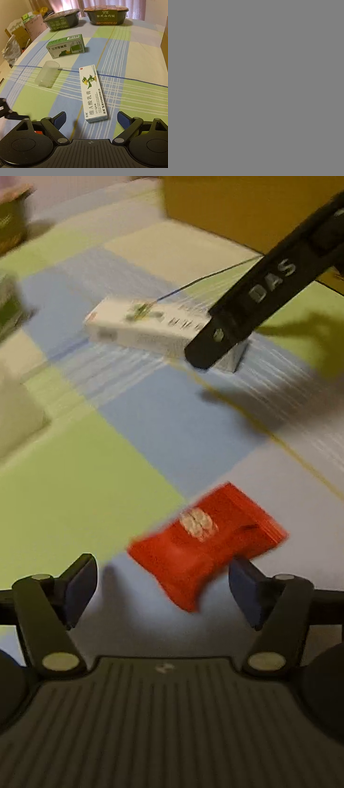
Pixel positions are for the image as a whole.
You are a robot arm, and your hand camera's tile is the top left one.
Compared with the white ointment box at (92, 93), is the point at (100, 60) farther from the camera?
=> Yes
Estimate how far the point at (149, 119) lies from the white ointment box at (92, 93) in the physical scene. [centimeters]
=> 12.8 cm
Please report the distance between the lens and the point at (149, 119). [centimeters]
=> 14.9 cm
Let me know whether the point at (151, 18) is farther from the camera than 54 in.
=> No
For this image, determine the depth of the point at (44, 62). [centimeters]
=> 32.1 cm
